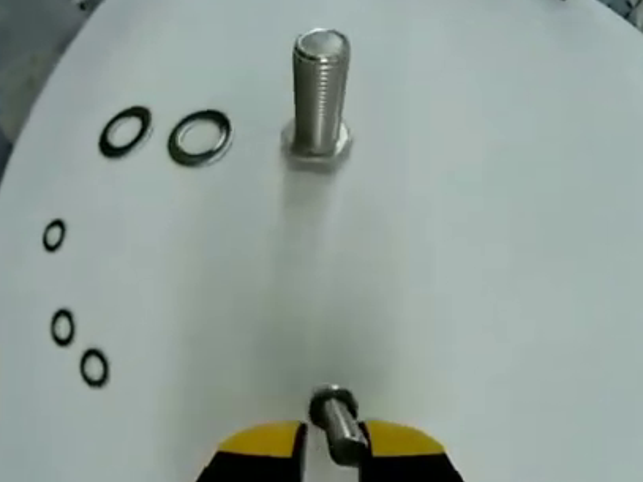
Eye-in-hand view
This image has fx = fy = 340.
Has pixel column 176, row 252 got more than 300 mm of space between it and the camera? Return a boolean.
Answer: False
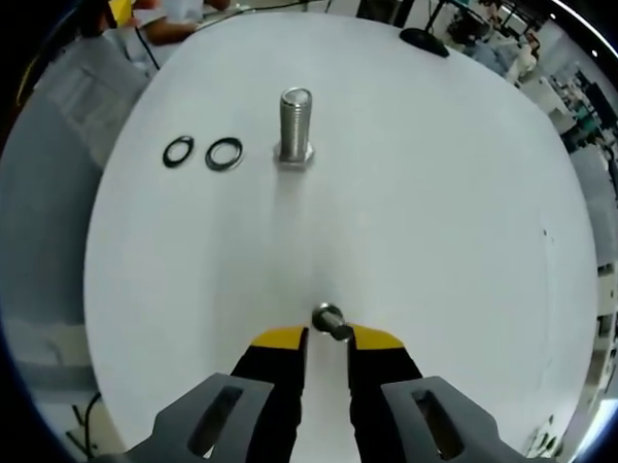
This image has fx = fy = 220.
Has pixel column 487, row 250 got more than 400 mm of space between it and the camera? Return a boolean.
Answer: False
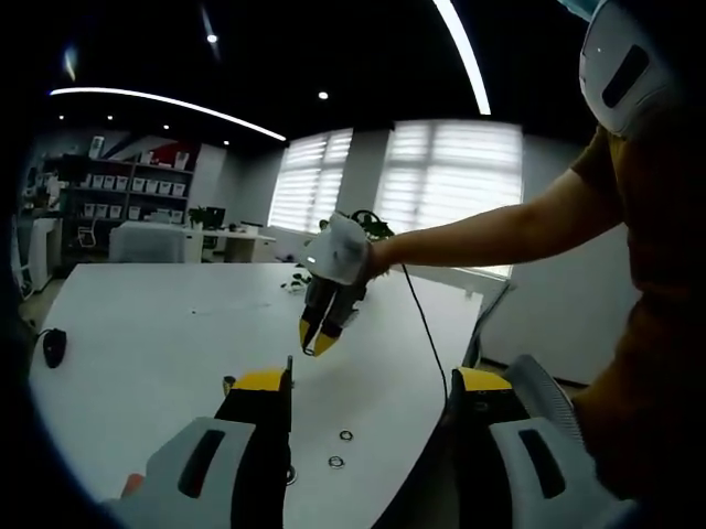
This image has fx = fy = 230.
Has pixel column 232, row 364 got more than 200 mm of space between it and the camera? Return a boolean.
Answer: True
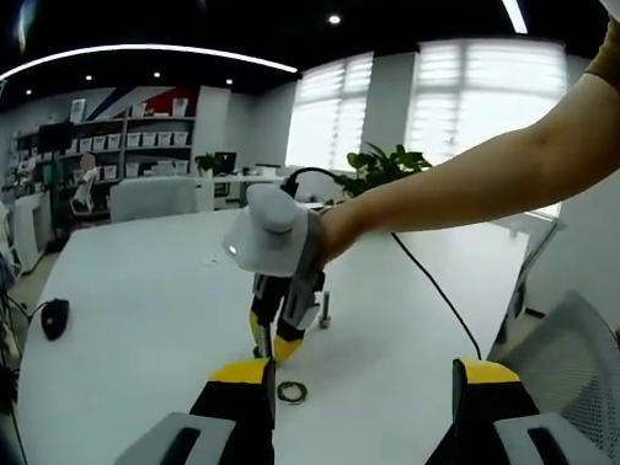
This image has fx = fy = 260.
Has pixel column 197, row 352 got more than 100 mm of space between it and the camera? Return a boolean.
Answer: True
